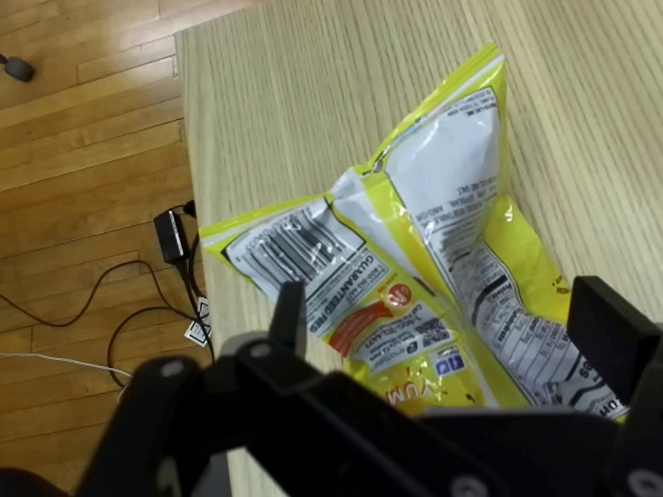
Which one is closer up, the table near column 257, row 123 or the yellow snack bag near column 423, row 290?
The yellow snack bag is nearer.
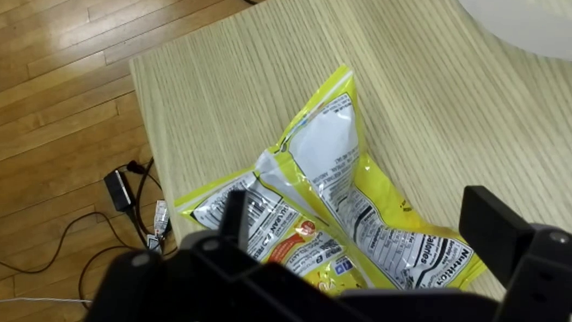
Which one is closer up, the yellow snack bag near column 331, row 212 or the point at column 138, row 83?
The yellow snack bag near column 331, row 212 is nearer.
